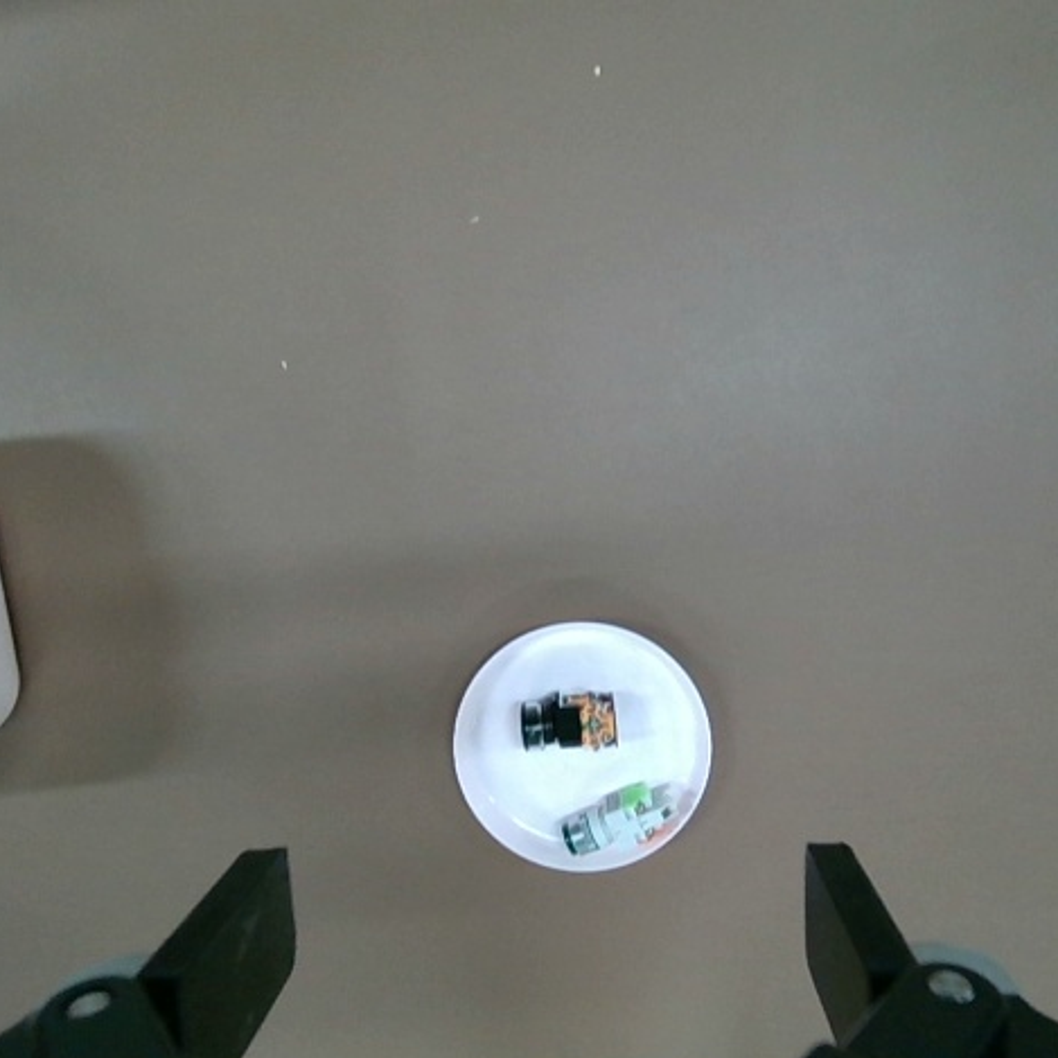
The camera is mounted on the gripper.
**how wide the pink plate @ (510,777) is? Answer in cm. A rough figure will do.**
approx. 19 cm

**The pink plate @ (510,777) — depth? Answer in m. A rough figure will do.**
approx. 0.64 m

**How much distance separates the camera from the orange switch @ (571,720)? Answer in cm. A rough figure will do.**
approx. 61 cm

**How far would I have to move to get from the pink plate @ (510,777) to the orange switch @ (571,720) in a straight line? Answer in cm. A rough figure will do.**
approx. 7 cm

